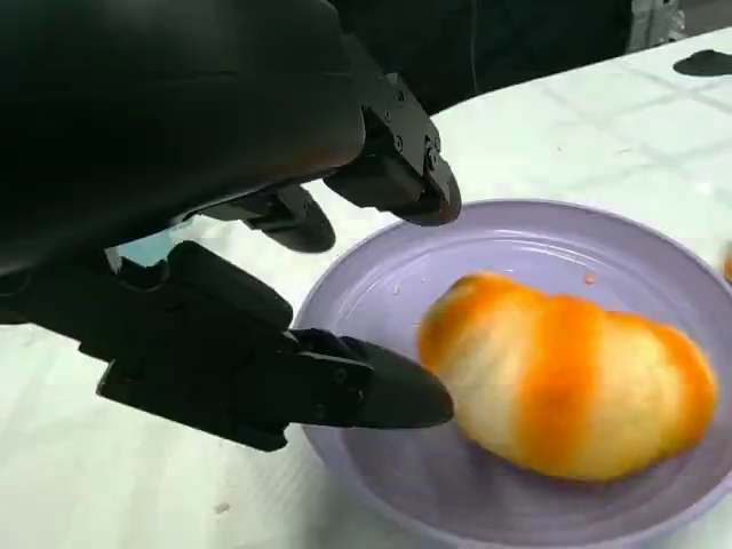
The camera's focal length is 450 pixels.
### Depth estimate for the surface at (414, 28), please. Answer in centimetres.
66cm.

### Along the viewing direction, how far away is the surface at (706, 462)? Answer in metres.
0.16m.

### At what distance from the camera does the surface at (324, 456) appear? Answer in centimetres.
18cm.

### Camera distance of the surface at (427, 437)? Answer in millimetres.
200mm.

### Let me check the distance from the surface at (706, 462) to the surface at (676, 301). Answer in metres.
0.09m.

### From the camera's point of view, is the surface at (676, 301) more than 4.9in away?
Yes.

